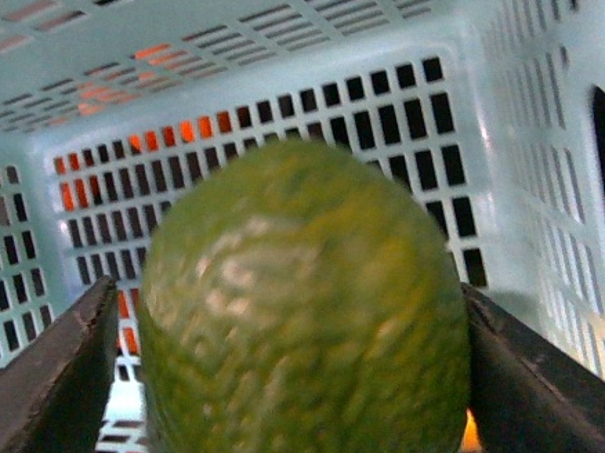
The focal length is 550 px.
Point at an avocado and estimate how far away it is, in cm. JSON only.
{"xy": [303, 310], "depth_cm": 7.1}
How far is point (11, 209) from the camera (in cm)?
38.4
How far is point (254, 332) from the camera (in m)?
0.072
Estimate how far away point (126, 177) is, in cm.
38.1
